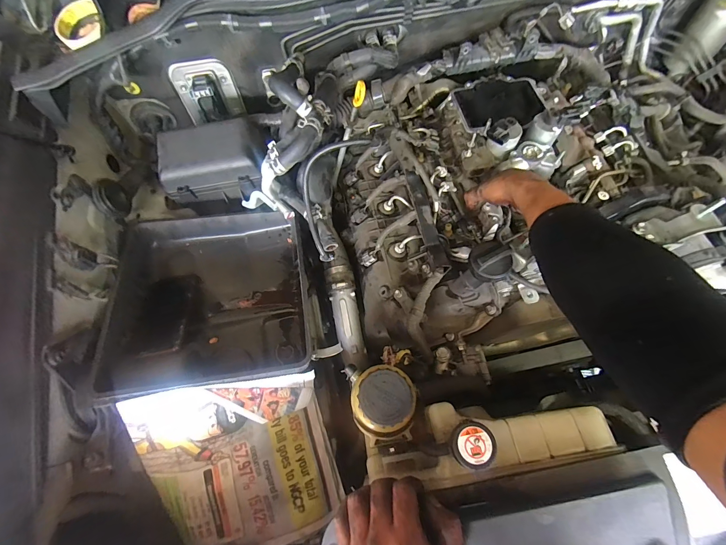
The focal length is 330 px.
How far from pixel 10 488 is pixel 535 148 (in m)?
0.90

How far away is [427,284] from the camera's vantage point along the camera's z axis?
19.81 inches

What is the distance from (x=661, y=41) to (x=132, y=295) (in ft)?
4.07

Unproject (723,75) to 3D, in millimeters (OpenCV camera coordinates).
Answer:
(757, -413, 685)

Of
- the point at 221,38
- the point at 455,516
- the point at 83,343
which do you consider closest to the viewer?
the point at 455,516

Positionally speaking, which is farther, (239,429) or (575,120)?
(575,120)

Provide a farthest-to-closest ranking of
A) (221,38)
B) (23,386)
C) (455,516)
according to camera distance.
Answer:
(221,38) > (23,386) > (455,516)

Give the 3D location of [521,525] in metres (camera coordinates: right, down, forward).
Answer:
(0.166, 0.265, 0.342)

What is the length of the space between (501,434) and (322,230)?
1.296ft

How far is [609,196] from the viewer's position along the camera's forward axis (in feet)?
1.93

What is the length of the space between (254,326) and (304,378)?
14.0cm

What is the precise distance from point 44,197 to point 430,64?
699mm

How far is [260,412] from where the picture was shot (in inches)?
20.02

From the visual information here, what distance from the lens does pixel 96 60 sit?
1.732 ft

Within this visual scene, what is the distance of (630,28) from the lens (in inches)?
28.41

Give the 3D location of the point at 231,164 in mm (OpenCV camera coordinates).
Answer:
(-240, -197, 594)

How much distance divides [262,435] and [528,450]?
0.39 m

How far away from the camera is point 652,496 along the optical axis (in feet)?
1.13

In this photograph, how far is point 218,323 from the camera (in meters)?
0.61

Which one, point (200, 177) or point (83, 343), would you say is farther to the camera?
point (200, 177)

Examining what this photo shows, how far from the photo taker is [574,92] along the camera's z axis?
77.0cm

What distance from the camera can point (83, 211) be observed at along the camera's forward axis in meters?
0.58

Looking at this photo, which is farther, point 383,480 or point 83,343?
point 83,343
